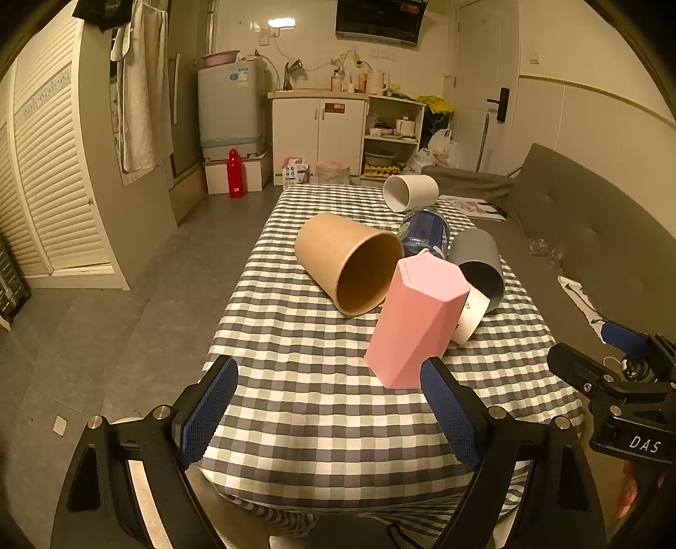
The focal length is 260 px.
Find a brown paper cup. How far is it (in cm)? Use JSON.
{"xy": [353, 283], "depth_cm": 29.1}
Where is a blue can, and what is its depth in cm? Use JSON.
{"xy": [423, 229], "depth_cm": 27.9}
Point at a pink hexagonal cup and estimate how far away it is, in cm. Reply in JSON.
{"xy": [428, 290], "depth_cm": 14.9}
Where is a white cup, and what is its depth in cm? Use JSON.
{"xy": [409, 191], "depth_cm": 42.9}
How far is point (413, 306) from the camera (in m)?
0.15
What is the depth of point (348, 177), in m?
1.77
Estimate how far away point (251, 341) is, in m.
0.23
